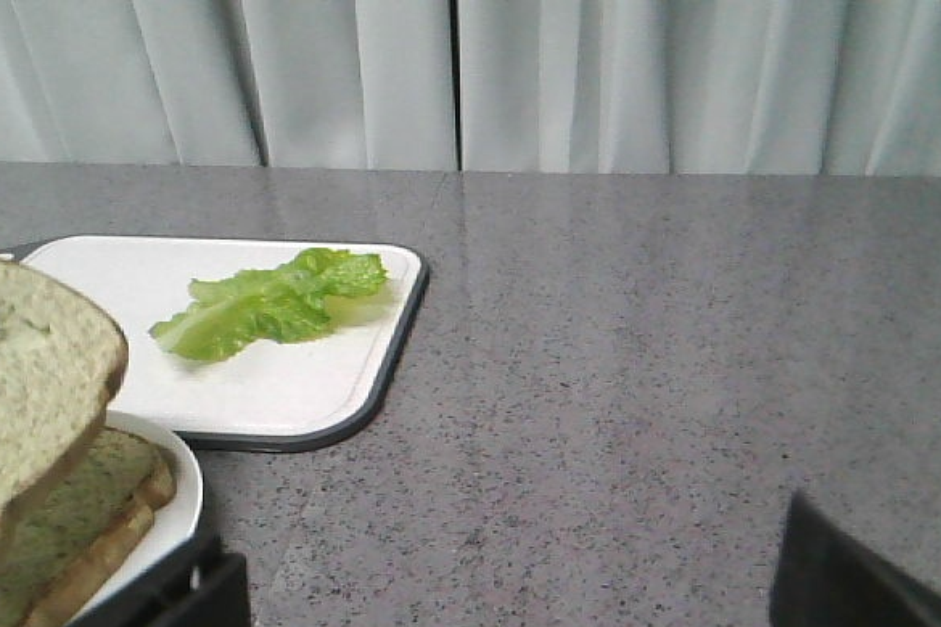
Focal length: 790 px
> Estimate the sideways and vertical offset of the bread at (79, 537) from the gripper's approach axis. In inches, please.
6.8 inches left, then 4.3 inches down
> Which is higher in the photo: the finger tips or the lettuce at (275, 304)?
the lettuce at (275, 304)
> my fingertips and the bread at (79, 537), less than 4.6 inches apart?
no
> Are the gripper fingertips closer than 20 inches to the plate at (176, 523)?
yes
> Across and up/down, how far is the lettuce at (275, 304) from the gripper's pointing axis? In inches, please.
5.7 inches left, then 2.7 inches down
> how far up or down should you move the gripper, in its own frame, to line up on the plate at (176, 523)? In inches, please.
4.8 inches down
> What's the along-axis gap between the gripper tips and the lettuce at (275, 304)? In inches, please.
15.4 inches
